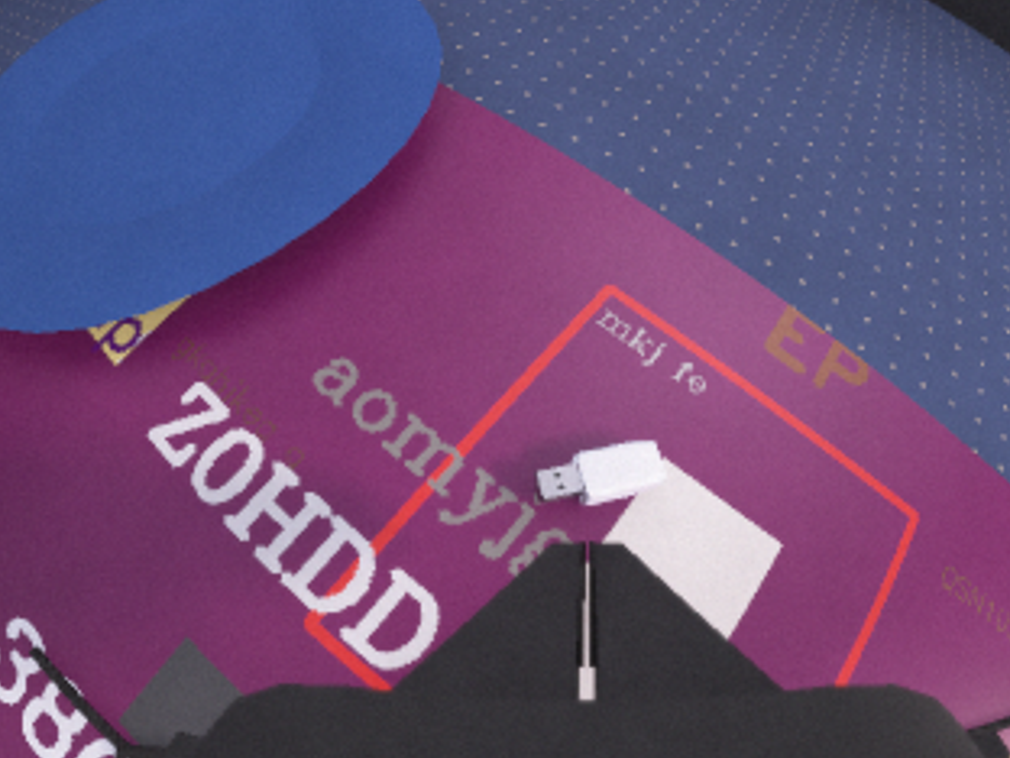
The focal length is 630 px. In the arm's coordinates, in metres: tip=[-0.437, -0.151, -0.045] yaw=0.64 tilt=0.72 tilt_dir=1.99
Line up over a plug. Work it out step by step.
Plug: pixel (603, 474)
Spot straight below the gripper: (562, 591)
Error right in the image ≈ 0.010 m
Error up in the image ≈ 0.031 m
Image right, in the arm's axes = (cos(yaw), sin(yaw)) = (cos(0.64), sin(0.64)) = (0.802, 0.597)
Image up, in the arm's axes = (-sin(yaw), cos(yaw)) = (-0.597, 0.802)
Move = error right × image right + error up × image up = 0.010 × (0.802, 0.597) + 0.031 × (-0.597, 0.802) = (-0.010, 0.031) m
Target = tip + move = (-0.437, -0.151) + (-0.010, 0.031) = (-0.447, -0.120) m
Distance to move = √((-0.010)² + 0.031²) = 0.033 m
Already lined up (within 0.02 m)? 0.033 ≥ 0.02, so no
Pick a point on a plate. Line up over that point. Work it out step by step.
Plate: pixel (176, 137)
Spot straight below the gripper: (562, 591)
Error right in the image ≈ -0.166 m
Error up in the image ≈ 0.160 m
Image right, in the arm's axes = (cos(yaw), sin(yaw)) = (cos(0.64), sin(0.64)) = (0.802, 0.597)
Image up, in the arm's axes = (-sin(yaw), cos(yaw)) = (-0.597, 0.802)
Move = error right × image right + error up × image up = -0.166 × (0.802, 0.597) + 0.160 × (-0.597, 0.802) = (-0.229, 0.029) m
Target = tip + move = (-0.437, -0.151) + (-0.229, 0.029) = (-0.666, -0.122) m
Distance to move = √((-0.229)² + 0.029²) = 0.231 m
Already lined up (within 0.02 m)? 0.231 ≥ 0.02, so no
